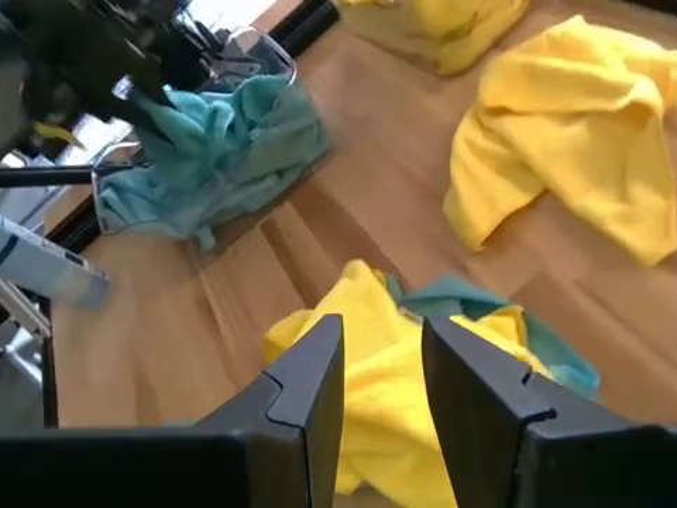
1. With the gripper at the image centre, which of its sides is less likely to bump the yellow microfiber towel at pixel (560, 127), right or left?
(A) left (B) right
A
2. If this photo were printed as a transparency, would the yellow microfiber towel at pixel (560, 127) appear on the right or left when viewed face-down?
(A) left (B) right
A
